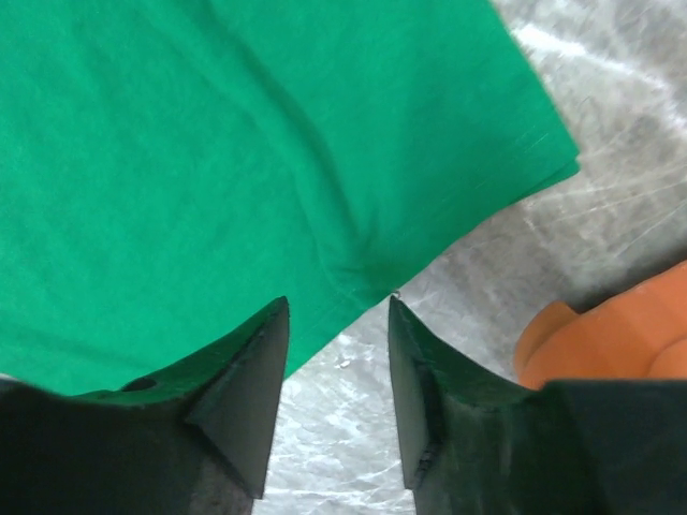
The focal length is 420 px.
camera-to-pixel (440,494) distance (cm)	7.3
camera-to-pixel (424,352) distance (cm)	9.5
camera-to-pixel (33,128) distance (cm)	18.1
camera-to-pixel (260,145) distance (cm)	18.5
camera-to-pixel (612,327) distance (cm)	18.6
